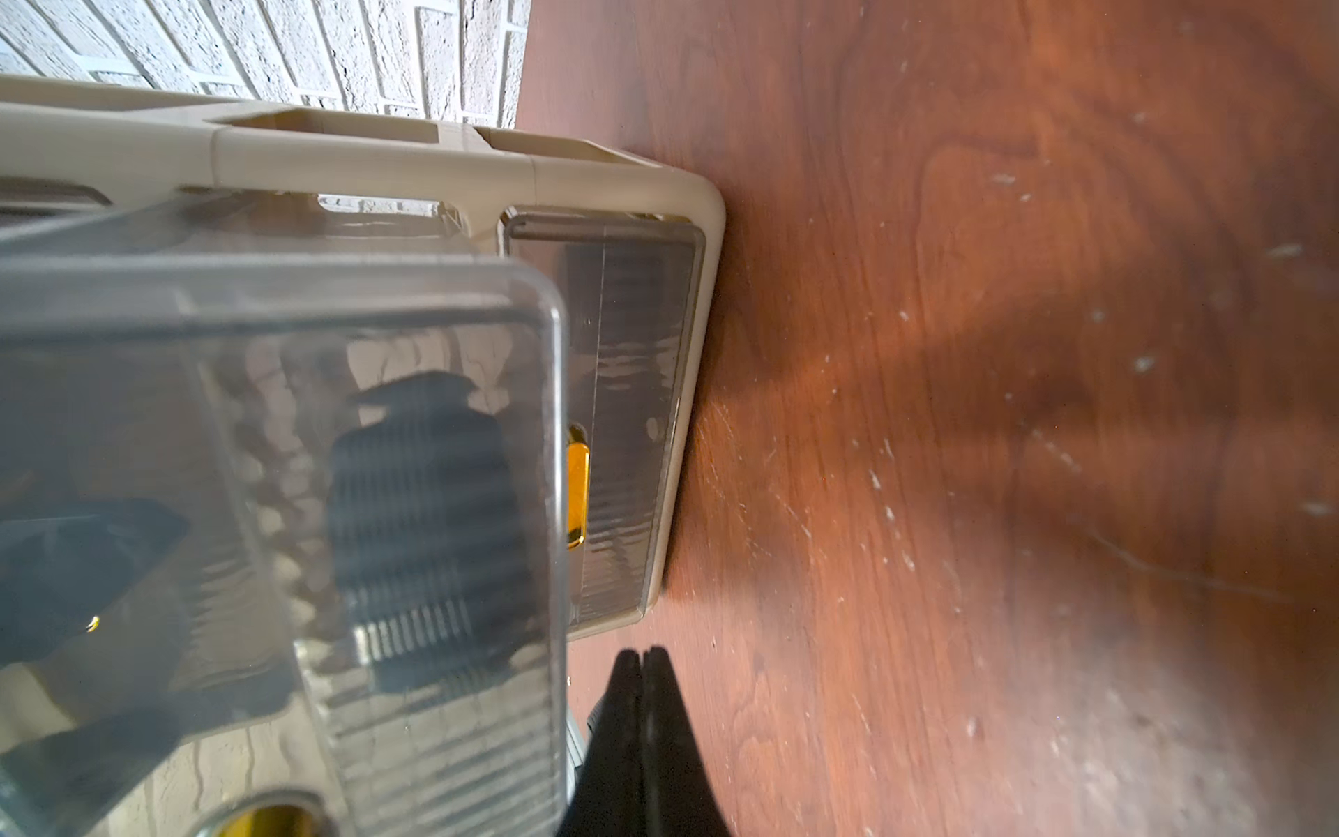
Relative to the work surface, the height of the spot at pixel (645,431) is 2.6 centimetres.
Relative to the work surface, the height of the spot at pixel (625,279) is 3.9 centimetres.
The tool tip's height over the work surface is 6.0 centimetres.
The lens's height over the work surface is 9.1 centimetres.
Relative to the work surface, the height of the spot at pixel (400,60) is 11.1 centimetres.
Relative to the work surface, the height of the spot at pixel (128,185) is 14.8 centimetres.
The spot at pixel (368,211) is 10.6 centimetres above the work surface.
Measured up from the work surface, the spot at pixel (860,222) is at 0.0 centimetres.
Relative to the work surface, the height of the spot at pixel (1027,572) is 0.0 centimetres.
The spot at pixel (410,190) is 9.6 centimetres above the work surface.
